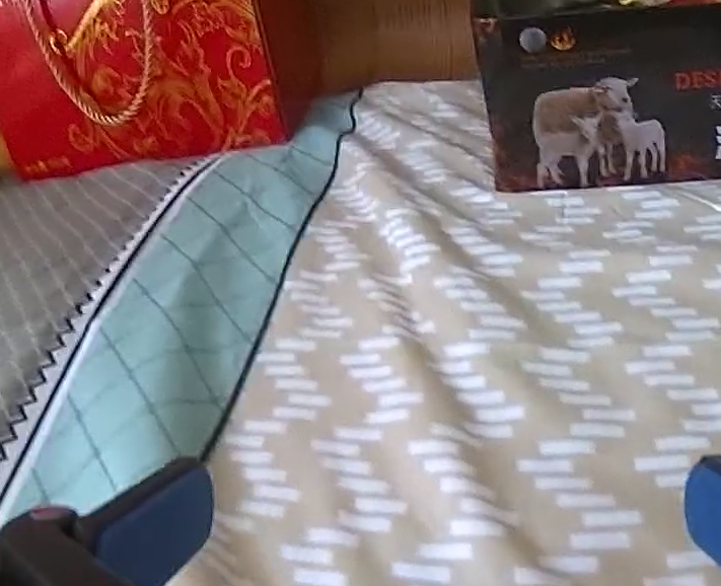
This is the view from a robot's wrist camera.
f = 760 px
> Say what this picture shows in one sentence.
A gripper's view of a surface spread with patterned fabric, with a red and gold gift package and a dark box printed with sheep at the far side.
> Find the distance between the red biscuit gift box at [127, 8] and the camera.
around 41.0 cm
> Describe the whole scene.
Patterned fabrics cover a surface: a beige one with white dashes, a pale green strip with dark crossing lines, and a grey one with pale lines. At the back are a red and gold bag or box with a rope handle and a dark box with pictures of sheep on it. The blue-tipped fingers of a gripper show at the bottom corners.
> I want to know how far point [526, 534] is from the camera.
around 19.2 cm
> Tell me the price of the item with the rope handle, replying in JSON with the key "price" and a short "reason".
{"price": null, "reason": "The photo doesn't show what it cost, so I can't tell."}
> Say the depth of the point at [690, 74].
around 28.8 cm
